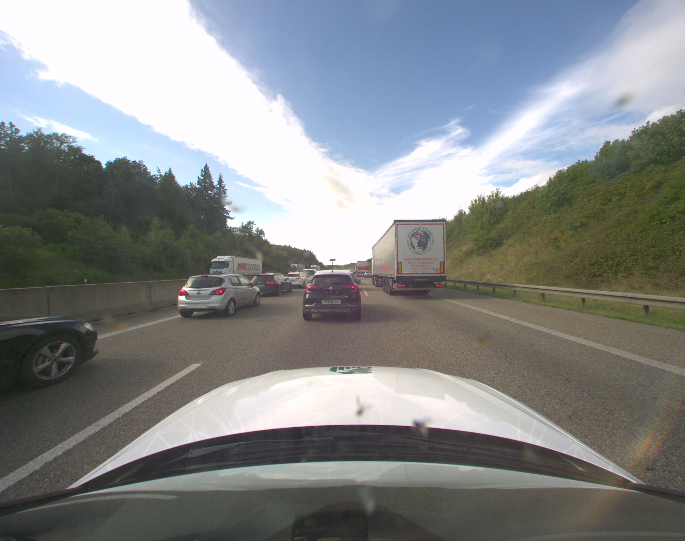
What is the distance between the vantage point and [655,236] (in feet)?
37.7

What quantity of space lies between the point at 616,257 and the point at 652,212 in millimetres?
2930

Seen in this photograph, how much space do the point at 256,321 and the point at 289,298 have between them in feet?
20.9

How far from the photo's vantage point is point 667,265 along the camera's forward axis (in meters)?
10.3

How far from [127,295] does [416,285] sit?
1219 centimetres

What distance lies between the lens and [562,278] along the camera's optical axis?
15019 millimetres

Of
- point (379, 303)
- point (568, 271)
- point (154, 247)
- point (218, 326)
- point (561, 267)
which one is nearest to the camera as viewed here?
point (218, 326)

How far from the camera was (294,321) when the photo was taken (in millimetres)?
7621

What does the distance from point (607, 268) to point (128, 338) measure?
738 inches

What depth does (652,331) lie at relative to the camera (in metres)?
5.95

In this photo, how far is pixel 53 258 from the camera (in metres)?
28.1

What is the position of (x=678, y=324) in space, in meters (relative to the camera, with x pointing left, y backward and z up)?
(-8.58, -6.64, -1.42)

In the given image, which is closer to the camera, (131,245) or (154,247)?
(131,245)

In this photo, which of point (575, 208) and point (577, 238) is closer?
point (577, 238)

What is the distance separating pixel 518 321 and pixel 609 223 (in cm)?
1406

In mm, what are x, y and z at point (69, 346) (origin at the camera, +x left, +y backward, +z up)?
(4022, -3708, -1112)

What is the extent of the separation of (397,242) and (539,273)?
38.6 feet

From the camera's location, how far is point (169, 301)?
459 inches

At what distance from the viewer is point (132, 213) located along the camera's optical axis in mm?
69793

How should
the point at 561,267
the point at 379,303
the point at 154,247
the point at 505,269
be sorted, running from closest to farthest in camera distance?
the point at 379,303
the point at 561,267
the point at 505,269
the point at 154,247

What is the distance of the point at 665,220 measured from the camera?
38.2 ft

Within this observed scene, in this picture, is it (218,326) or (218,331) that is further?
(218,326)

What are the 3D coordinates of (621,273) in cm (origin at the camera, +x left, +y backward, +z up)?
(-1250, -1169, -22)
